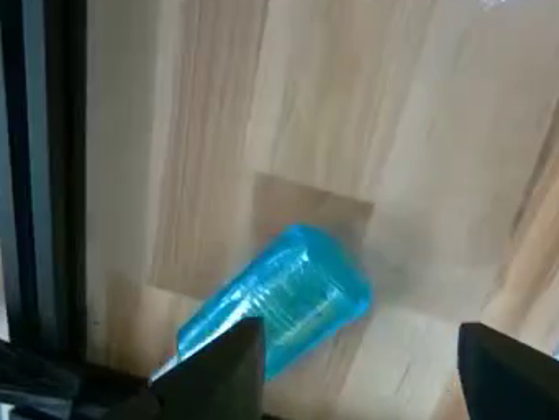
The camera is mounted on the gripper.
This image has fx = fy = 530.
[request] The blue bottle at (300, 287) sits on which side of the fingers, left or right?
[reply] left
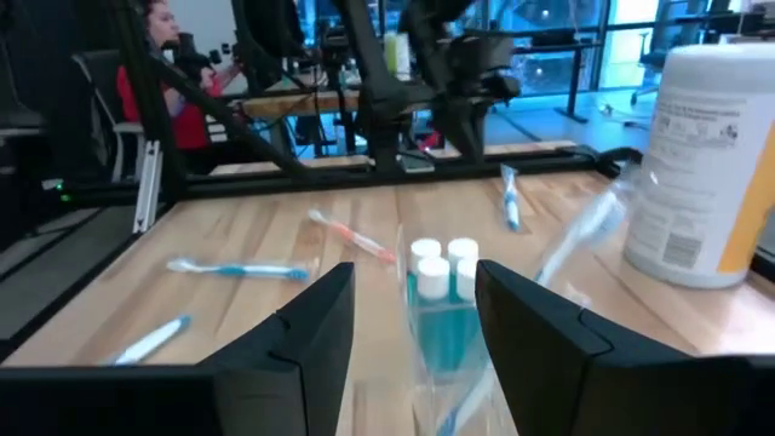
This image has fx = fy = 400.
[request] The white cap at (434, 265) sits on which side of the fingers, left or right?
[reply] right
